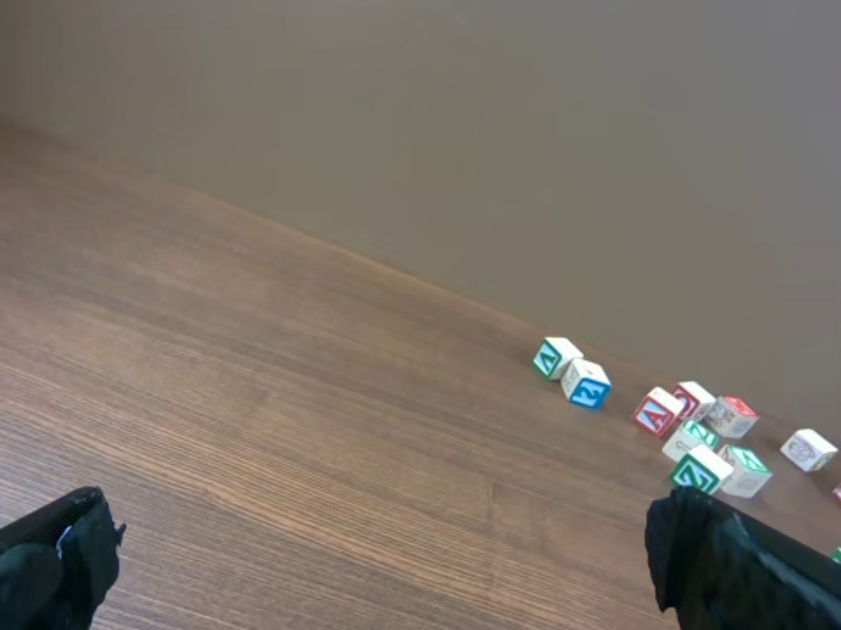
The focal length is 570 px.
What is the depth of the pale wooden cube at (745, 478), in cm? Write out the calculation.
True span ≈ 4.1 cm
Opposite edges: (743, 449), (747, 497)
Span in the image = √((747 − 743)² + (497 − 449)²) = 48 px
Depth = focal length × true span / span in the image = 570 × 4.1 / 48 = 48.7 cm
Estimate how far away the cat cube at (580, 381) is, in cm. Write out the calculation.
True span ≈ 4.0 cm
Opposite edges: (565, 375), (607, 392)
Span in the image = √((607 − 565)² + (392 − 375)²) = 45 px
Depth = focal length × true span / span in the image = 570 × 4.0 / 45 = 50.7 cm
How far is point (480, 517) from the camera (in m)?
0.35
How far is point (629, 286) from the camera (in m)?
0.61
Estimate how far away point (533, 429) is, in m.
0.46
